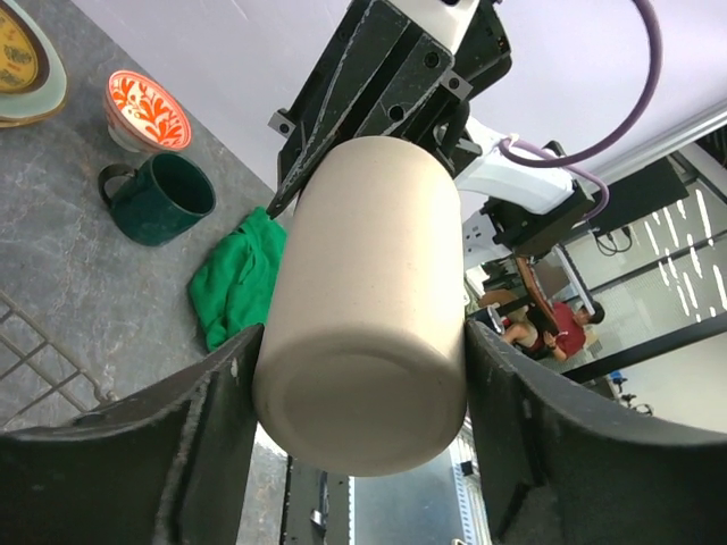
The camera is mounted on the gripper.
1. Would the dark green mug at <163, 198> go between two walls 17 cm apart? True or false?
True.
